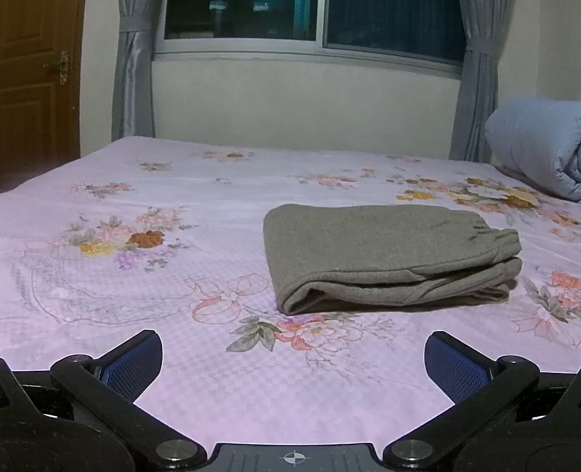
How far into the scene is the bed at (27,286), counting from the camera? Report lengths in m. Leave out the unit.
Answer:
0.388
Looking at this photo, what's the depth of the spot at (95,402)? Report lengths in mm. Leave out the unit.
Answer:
74
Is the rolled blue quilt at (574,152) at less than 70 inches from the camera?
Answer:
yes
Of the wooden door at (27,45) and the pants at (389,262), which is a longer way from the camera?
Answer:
wooden door
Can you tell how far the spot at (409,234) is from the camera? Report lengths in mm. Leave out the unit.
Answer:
478
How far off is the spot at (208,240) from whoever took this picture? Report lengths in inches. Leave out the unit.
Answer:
22.5
